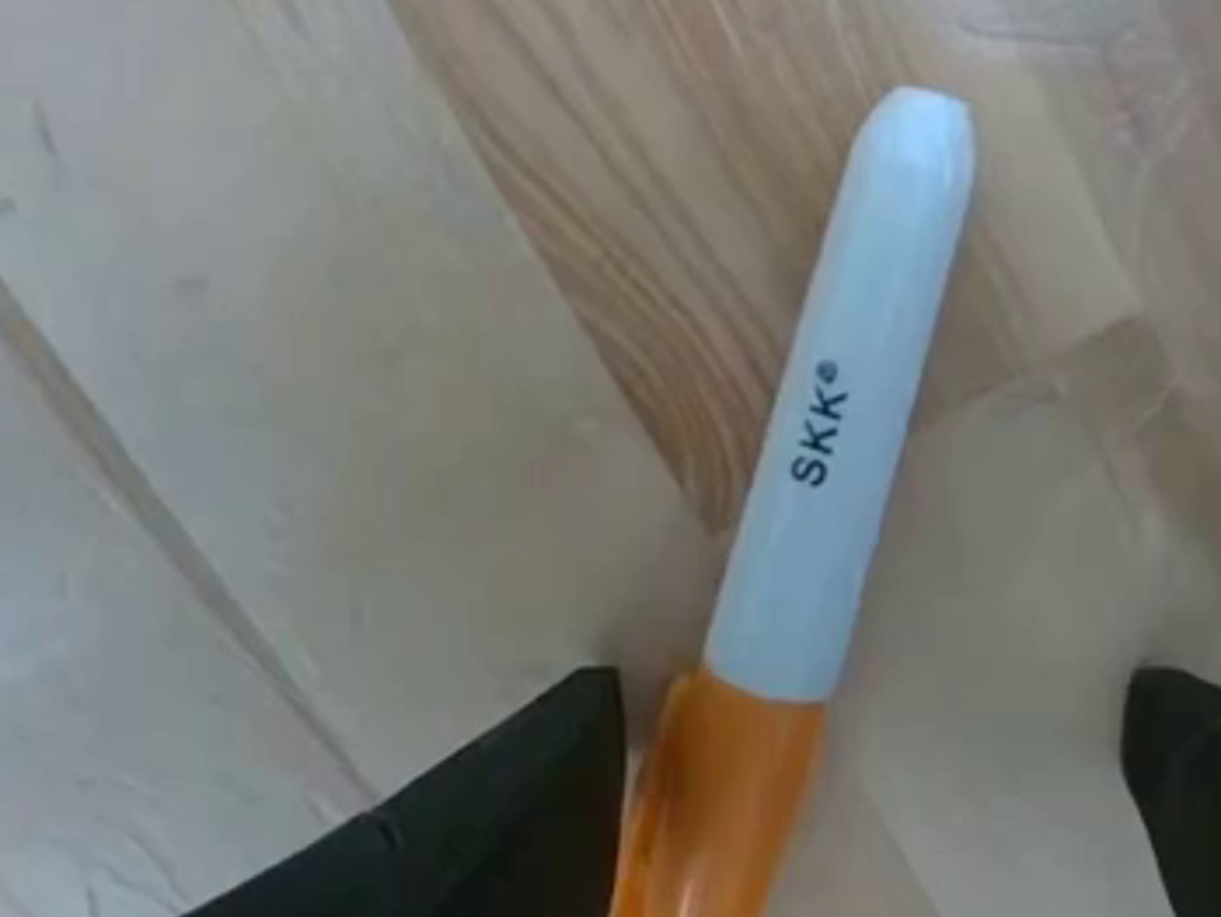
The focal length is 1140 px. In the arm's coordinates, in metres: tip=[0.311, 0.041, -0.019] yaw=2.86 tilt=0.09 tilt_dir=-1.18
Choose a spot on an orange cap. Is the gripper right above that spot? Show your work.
Orange cap: at (723, 824)
Going straight down, the gripper lands at: (878, 700)
Error right in the image ≈ -0.013 m
Error up in the image ≈ -0.004 m
Image right, in the arm's axes = (cos(yaw), sin(yaw)) = (cos(2.86), sin(2.86)) = (-0.961, 0.278)
Image up, in the arm's axes = (-sin(yaw), cos(yaw)) = (-0.278, -0.961)
Move = error right × image right + error up × image up = -0.013 × (-0.961, 0.278) + (-0.004) × (-0.278, -0.961) = (0.014, 0.000) m
Target = tip + move = (0.311, 0.041) + (0.014, 0.000) = (0.325, 0.041) m
Length of the move = √(0.014² + 0.000²) = 0.014 m
Lined up (within 0.02 m)? 0.014 < 0.02, so yes
